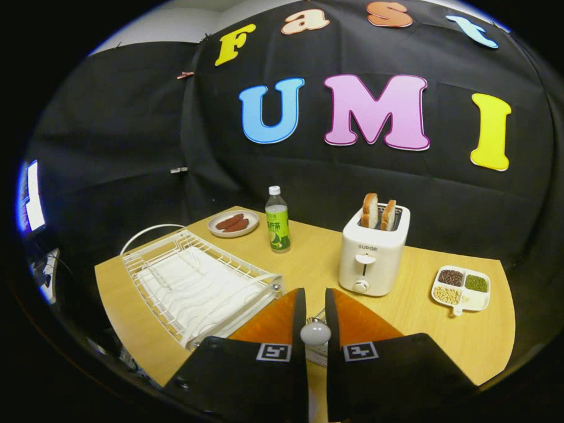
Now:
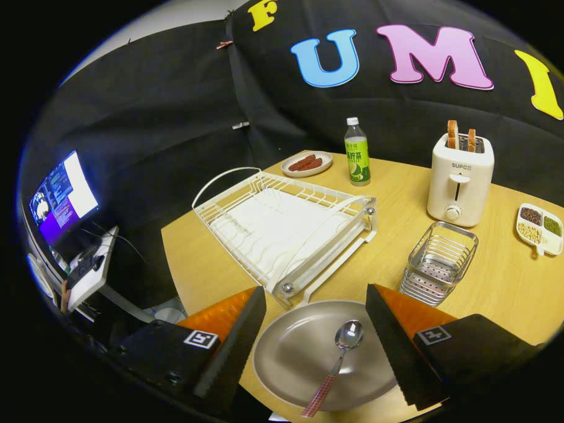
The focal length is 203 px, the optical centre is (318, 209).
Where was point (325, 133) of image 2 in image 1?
[257, 191]
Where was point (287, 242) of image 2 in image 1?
[203, 305]
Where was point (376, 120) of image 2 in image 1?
[305, 182]
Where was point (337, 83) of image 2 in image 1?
[273, 141]
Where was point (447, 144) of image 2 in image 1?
[360, 221]
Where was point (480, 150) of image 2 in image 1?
[394, 226]
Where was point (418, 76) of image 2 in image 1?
[352, 137]
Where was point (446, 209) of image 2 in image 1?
[354, 283]
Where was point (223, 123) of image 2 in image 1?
[163, 164]
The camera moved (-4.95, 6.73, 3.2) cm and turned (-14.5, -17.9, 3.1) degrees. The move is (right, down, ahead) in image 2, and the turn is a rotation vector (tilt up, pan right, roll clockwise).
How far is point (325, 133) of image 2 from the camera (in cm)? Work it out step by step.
Match in image 1: (257, 191)
Lens distortion: too large to triangulate
Depth by eye ≈ 82.2 cm
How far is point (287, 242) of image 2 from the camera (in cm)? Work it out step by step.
Match in image 1: (203, 305)
Lens distortion: too large to triangulate
Depth by eye ≈ 39.1 cm
